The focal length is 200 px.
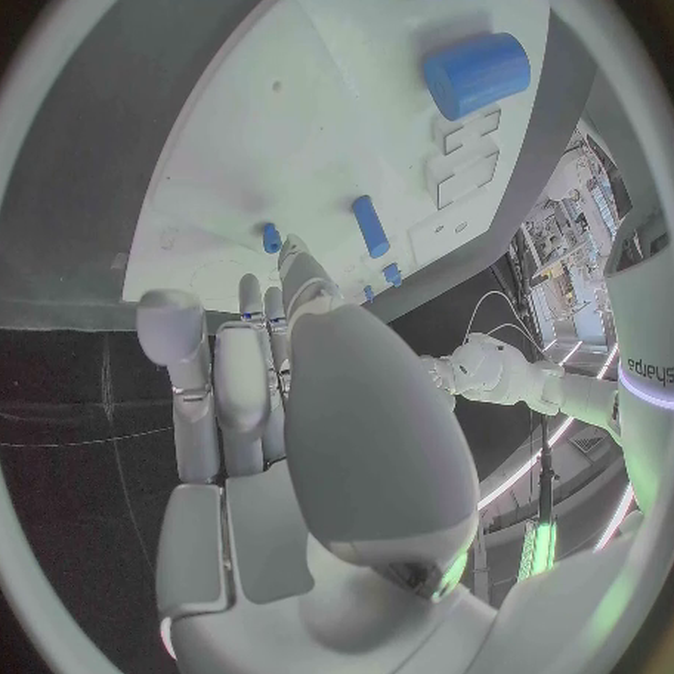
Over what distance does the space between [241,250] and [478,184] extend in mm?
234

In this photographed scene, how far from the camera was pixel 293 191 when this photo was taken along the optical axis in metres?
0.128

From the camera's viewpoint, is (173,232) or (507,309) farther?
(507,309)

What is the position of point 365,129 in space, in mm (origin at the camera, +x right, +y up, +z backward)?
(20, 106, -102)

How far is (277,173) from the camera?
0.111 meters

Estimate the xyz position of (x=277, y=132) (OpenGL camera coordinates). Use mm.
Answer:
(-32, 92, -87)

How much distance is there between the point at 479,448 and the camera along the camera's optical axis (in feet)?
2.816

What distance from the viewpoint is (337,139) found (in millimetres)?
103

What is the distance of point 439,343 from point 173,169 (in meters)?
0.844

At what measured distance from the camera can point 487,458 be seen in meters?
0.843

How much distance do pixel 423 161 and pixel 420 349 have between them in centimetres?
71.0

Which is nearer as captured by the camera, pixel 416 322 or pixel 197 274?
pixel 197 274

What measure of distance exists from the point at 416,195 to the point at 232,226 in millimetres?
171

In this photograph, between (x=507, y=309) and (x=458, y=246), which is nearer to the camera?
(x=458, y=246)

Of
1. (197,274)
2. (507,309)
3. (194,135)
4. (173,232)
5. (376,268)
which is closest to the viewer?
(194,135)

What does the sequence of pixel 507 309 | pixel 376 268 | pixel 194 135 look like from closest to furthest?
pixel 194 135 < pixel 376 268 < pixel 507 309

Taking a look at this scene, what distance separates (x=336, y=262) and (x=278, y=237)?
11.1 centimetres

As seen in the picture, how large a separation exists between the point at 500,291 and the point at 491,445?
2.170ft

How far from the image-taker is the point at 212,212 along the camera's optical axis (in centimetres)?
11.0

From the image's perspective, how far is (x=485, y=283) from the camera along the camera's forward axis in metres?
0.679

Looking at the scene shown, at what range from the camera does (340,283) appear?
29.5 cm

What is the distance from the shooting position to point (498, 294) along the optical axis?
2.159ft

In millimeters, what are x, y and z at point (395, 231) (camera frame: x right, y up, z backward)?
(70, 100, -221)
